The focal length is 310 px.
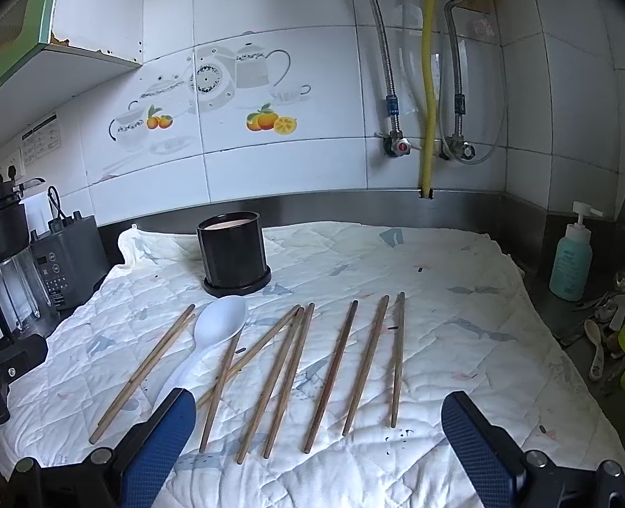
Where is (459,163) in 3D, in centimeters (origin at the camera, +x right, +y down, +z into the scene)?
(31.3, -20.7, 60.0)

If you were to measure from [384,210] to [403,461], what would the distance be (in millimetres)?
501

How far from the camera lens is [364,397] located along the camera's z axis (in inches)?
10.09

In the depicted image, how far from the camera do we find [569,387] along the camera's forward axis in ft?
0.721

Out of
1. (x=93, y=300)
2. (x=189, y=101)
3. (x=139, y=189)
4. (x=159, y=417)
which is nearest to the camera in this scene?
(x=159, y=417)

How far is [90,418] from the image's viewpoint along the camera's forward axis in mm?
233

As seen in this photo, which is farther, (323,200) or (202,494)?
(323,200)

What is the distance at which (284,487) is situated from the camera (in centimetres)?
17.8

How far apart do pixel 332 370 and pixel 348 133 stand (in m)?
0.473

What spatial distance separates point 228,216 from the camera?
0.524 m

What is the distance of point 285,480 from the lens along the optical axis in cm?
18.3

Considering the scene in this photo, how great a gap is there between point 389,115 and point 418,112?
2.97 inches

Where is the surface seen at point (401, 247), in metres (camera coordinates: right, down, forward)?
(0.169, -0.015, 0.577)

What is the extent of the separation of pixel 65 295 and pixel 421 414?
652 mm

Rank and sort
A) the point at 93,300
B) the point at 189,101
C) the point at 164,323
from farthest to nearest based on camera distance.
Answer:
the point at 189,101 → the point at 93,300 → the point at 164,323

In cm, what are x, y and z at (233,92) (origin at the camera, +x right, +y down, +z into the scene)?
(-15.9, -33.8, 56.1)

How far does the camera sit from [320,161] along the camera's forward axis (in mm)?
615

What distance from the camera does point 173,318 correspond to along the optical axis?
420 mm

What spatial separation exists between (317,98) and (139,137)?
0.393 m

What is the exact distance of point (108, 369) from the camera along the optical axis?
1.019 feet

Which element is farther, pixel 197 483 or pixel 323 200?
pixel 323 200

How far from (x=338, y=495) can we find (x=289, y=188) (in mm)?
562

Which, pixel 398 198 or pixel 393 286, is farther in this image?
pixel 398 198
